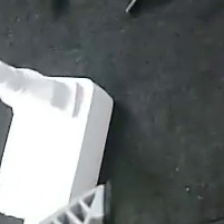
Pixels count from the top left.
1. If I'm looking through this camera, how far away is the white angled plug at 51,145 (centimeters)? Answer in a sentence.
Along the camera's viewing axis, the white angled plug at 51,145 is 16.5 centimeters out.
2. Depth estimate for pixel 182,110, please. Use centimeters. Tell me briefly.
The distance from the camera to pixel 182,110 is 17.1 centimeters.
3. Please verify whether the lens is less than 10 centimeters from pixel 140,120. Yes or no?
no
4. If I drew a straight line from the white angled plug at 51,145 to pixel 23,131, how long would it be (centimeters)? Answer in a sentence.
The vector from the white angled plug at 51,145 to pixel 23,131 has a length of 1.3 centimeters.
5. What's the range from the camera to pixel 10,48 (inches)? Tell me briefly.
The camera is separated from pixel 10,48 by 8.2 inches.
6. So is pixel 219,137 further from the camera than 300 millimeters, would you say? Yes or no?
no
